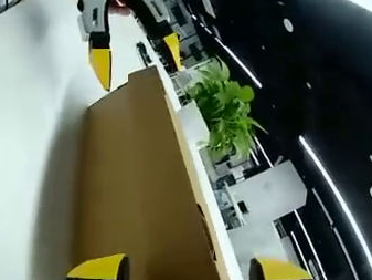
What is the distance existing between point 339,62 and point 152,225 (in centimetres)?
302.9

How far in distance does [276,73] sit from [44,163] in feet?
15.233

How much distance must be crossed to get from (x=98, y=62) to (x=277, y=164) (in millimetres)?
5970

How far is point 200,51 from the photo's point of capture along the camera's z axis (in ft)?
18.155

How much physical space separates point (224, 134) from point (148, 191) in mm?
672

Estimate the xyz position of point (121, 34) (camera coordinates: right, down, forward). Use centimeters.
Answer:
(-23.3, -38.4, 76.2)

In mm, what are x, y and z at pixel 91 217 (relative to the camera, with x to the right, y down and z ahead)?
(-83, 67, 183)

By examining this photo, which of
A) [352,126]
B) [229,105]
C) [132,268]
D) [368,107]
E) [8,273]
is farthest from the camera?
[352,126]

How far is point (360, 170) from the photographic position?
8.463 feet

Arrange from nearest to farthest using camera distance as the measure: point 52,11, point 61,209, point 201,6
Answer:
1. point 61,209
2. point 52,11
3. point 201,6

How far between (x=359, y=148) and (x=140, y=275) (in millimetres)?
3335

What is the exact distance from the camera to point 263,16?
3.564 meters

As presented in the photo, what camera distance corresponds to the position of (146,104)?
0.247m

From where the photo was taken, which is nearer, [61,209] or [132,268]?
[132,268]

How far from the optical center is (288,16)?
2848mm

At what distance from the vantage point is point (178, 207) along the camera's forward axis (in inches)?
6.13

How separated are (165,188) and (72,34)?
338 mm

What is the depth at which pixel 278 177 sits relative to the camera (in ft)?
18.322

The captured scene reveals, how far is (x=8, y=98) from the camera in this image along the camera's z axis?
157 mm

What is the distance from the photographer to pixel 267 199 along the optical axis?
18.179 ft

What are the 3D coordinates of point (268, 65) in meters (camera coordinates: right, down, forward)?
(1.675, -1.540, 4.353)

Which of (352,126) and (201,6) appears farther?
(201,6)

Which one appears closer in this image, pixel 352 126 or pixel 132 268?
pixel 132 268
